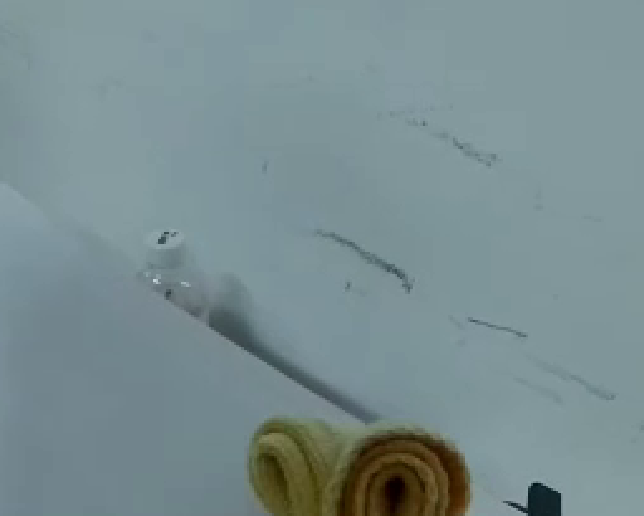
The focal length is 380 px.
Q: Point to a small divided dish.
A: small divided dish not found
Q: Distance from camera to the point at (403, 200) minus distance to the point at (104, 273): what is it, in cm?
A: 3.9 centimeters
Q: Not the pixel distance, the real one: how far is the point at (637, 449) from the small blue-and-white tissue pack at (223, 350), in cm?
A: small blue-and-white tissue pack not visible
Q: what depth is the folded yellow cloth at (360, 514) at
(in cm)
A: 6.9 centimeters
